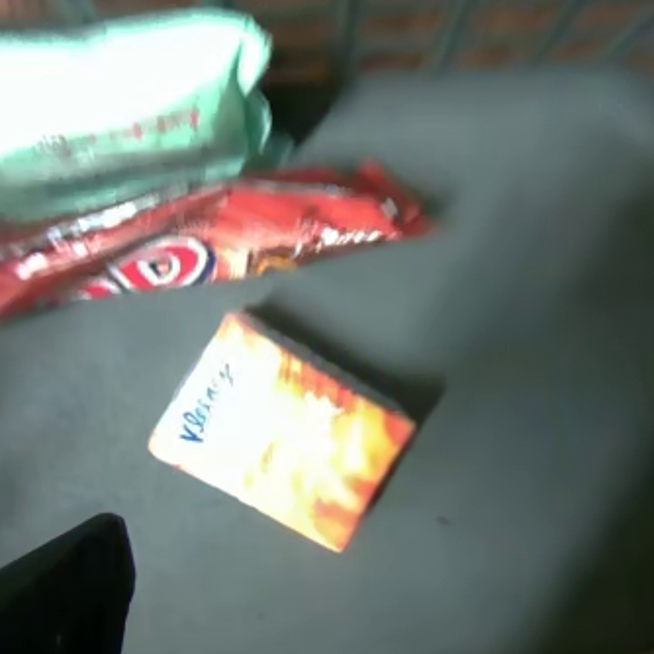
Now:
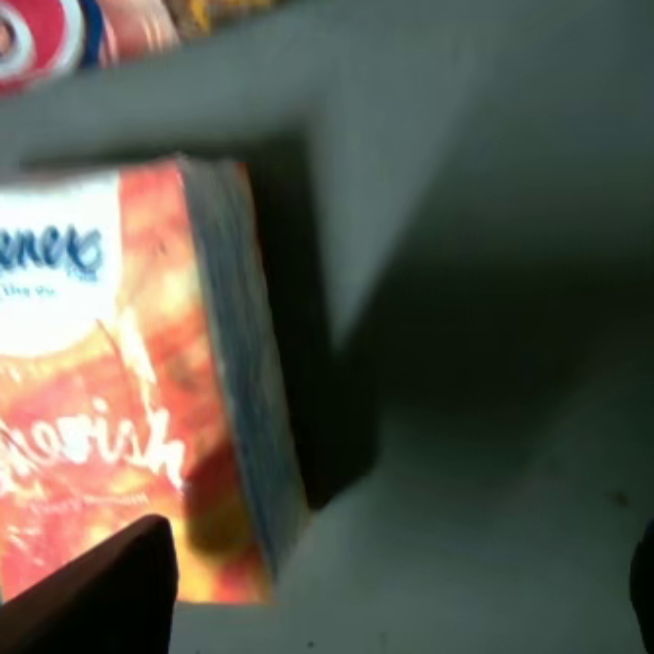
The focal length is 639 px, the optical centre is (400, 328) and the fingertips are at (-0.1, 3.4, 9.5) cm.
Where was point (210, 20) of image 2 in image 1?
[263, 272]
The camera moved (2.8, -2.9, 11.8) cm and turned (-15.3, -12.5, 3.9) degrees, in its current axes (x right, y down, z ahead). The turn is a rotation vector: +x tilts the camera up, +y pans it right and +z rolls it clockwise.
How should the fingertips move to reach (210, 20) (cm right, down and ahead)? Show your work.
In image 1: (263, 272)
Lens distortion: small
Corrected for the turn = (263, 272) rotated by (15.3, 12.5, -3.9) degrees = (392, 100)
Parallax in x = 392 − 210 = 182 px
Pixels from centre = 392 − 400 = -8 px
Depth = (focal length × move right − pixels from centre × move ahead) / parallax = (639 × 2.8 − (-8) × 11.8) / 182 = (1789.2 − (-94.4)) / 182 = 1883.6 / 182 = 10.3 cm
Right of the camera = (x − centre x) × depth / focal length = (210 − 400) × 10.3 / 639 = -3.1 cm
Down from the camera = (y − centre y) × depth / focal length = (20 − 328) × 10.3 / 639 = -5.0 cm
From the fingertips = (right, down, depth) − fingertips = (-3.1, -5.0, 10.3) − (-0.1, 3.4, 9.5) = (-3.0, -8.4, 0.8) cm
Between the fingers? no
